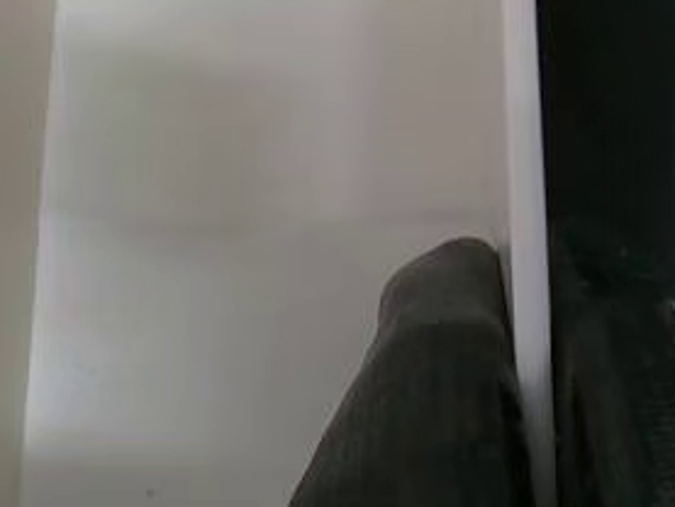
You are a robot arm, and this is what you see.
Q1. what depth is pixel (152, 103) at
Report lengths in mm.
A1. Approximately 152 mm.

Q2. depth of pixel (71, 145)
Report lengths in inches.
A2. I'd estimate 6 in.

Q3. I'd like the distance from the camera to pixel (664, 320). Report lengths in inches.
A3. It's about 3 in away.

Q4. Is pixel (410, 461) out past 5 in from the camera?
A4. No.

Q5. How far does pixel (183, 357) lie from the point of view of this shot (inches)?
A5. Pixel (183, 357) sits about 5 in away.

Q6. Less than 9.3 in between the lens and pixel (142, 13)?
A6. Yes.

